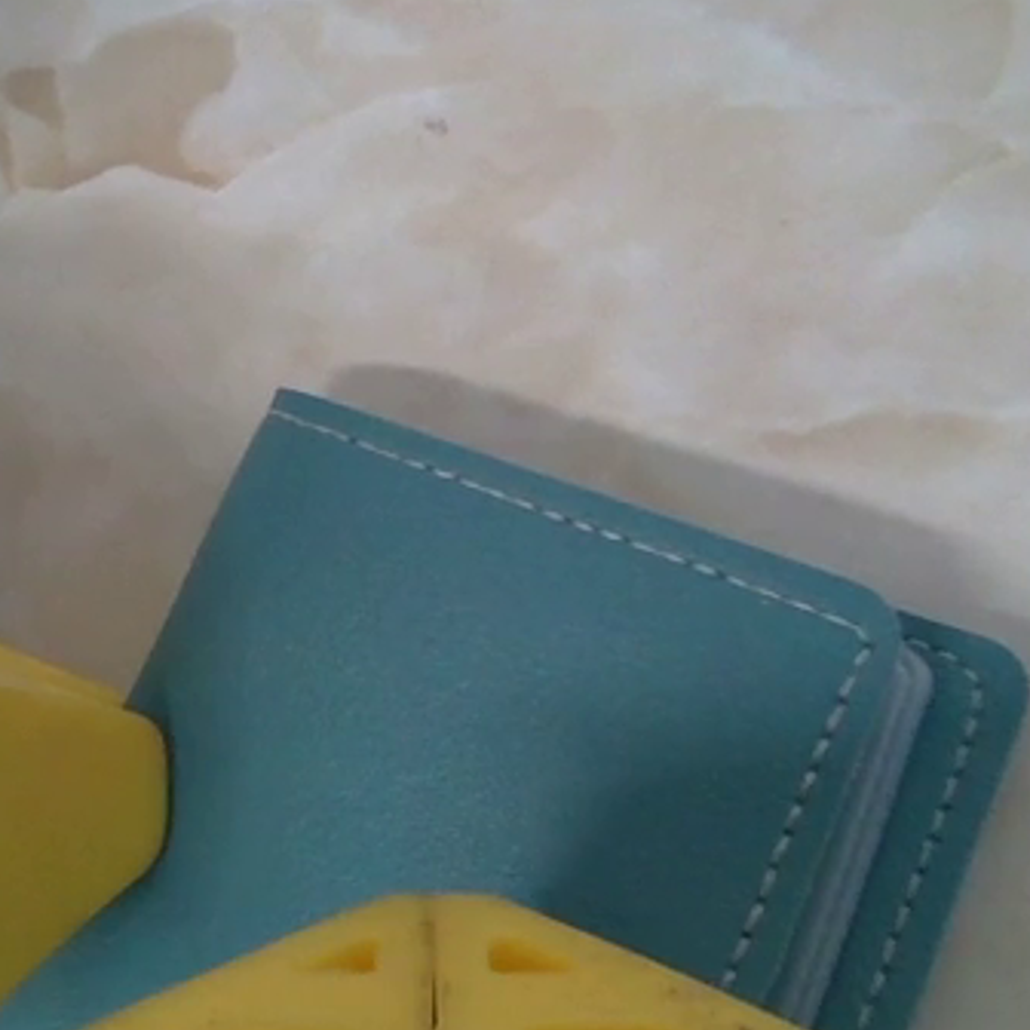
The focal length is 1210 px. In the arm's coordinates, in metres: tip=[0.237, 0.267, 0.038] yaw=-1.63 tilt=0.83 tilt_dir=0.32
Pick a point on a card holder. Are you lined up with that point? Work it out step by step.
Card holder: at (495, 706)
Spot straight below the gripper: (550, 943)
Error right in the picture ≈ 0.001 m
Error up in the picture ≈ 0.022 m
Picture right, in the arm's axes = (cos(yaw), sin(yaw)) = (cos(-1.63), sin(-1.63)) = (-0.059, -0.998)
Picture up, in the arm's axes = (-sin(yaw), cos(yaw)) = (0.998, -0.059)
Move = error right × picture right + error up × picture up = 0.001 × (-0.059, -0.998) + 0.022 × (0.998, -0.059) = (0.022, -0.002) m
New position = tip + move = (0.237, 0.267) + (0.022, -0.002) = (0.259, 0.265) m
Length of the move = √(0.022² + (-0.002)²) = 0.022 m
Lined up (within 0.02 m)? 0.022 ≥ 0.02, so no
